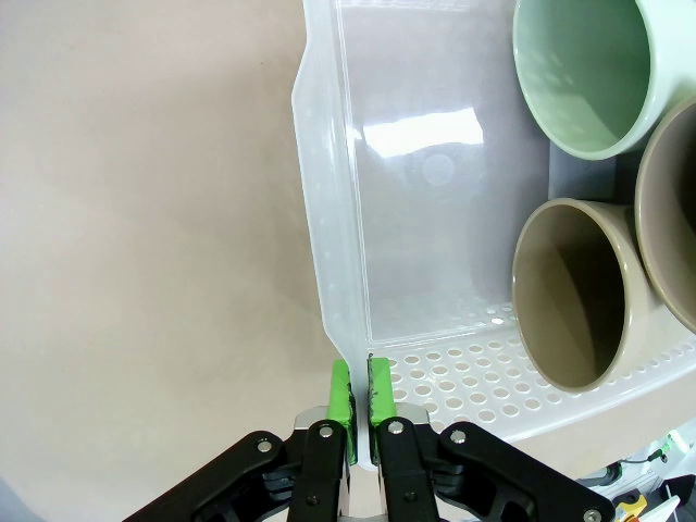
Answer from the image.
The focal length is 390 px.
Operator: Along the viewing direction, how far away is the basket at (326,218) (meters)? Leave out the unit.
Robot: 0.10
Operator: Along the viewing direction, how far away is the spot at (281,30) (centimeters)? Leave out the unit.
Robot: 15
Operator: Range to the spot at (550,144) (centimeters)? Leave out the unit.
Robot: 18
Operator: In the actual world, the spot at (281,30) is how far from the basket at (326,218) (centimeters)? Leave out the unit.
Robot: 10
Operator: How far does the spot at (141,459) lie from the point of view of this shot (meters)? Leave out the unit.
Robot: 0.23
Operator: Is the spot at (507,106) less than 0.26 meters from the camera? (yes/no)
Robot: yes
